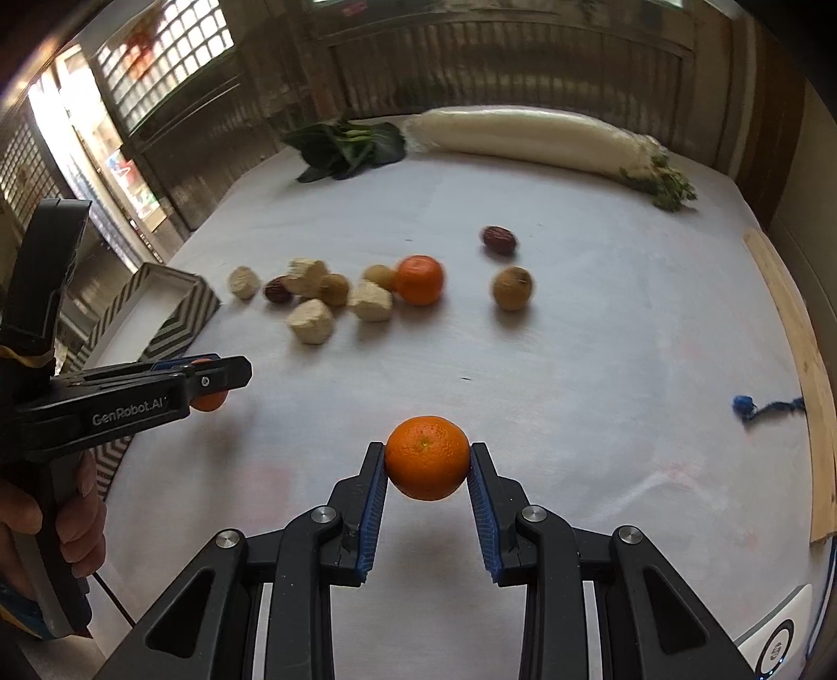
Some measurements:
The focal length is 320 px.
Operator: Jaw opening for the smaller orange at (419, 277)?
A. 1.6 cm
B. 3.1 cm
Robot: B
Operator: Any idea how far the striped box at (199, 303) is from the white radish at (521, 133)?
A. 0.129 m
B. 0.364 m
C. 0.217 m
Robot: B
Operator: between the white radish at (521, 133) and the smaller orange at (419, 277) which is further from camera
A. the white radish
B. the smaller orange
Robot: A
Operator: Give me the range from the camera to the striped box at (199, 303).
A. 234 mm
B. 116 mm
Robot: A
